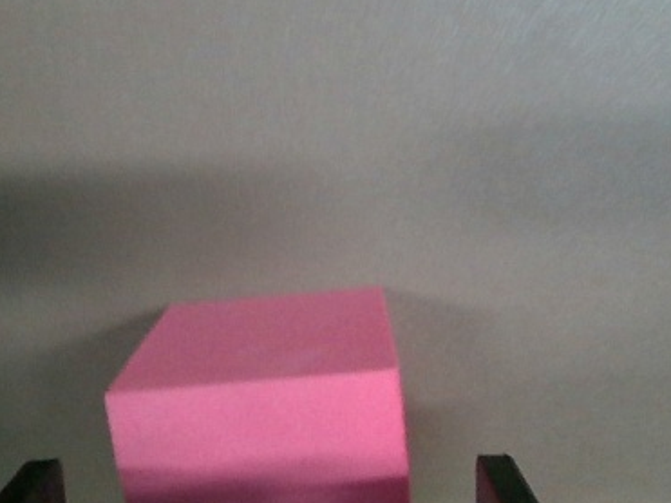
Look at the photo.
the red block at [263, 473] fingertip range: 30 millimeters
